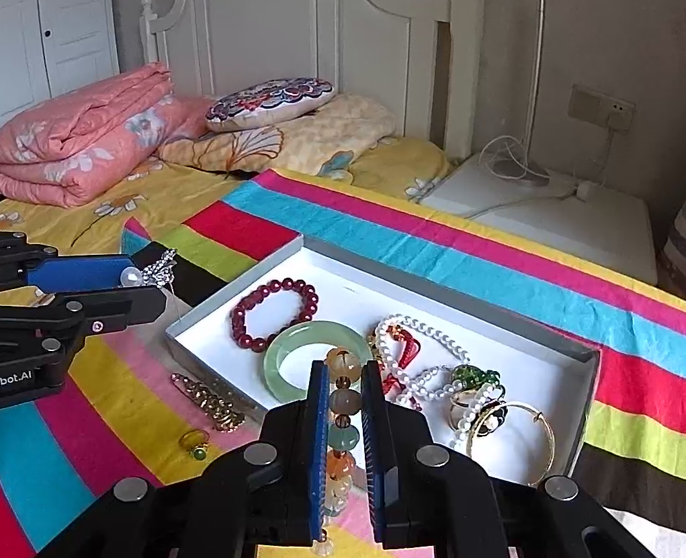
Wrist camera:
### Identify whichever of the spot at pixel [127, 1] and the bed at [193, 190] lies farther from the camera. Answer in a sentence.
Comparing the spot at pixel [127, 1] with the bed at [193, 190], the object at greater depth is the spot at pixel [127, 1].

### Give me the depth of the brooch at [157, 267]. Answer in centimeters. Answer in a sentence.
Seen from the camera, the brooch at [157, 267] lies at a depth of 20.0 cm.

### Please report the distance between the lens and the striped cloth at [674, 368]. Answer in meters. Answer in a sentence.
The striped cloth at [674, 368] appears at a camera distance of 0.283 m.

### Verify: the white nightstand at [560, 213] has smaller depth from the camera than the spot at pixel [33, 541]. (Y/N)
N

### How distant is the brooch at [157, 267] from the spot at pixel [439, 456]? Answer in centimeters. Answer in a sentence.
The spot at pixel [439, 456] and the brooch at [157, 267] sit about 17.4 cm from each other.

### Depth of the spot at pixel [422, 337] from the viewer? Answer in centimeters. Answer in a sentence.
Measured from the camera, the spot at pixel [422, 337] is 33.1 cm away.

